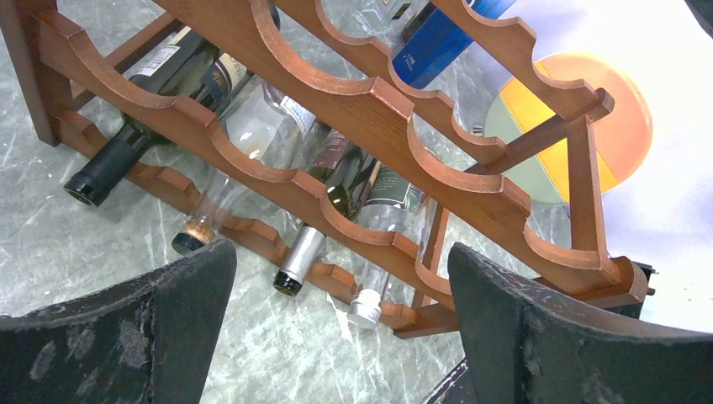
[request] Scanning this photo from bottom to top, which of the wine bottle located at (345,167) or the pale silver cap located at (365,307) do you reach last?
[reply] the wine bottle
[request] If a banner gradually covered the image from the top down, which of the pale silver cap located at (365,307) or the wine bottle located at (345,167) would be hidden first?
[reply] the wine bottle
